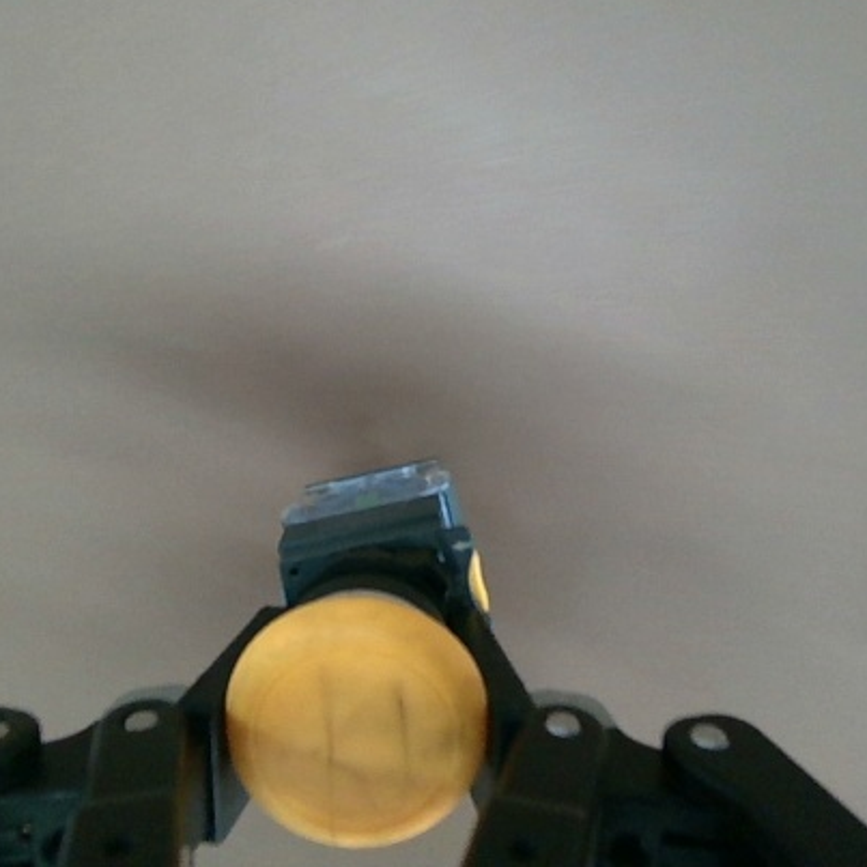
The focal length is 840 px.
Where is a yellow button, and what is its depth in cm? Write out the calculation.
Pixel: (356, 704)
Endpoints: (226, 719), (485, 719)
Apparent size = 485 − 226 = 259 px
Real size ≈ 3.8 cm
Depth = focal length × real size / apparent size = 840 × 3.8 / 259 = 12.3 cm
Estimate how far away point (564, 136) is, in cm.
24.1
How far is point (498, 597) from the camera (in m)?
0.260
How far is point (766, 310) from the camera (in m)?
0.248
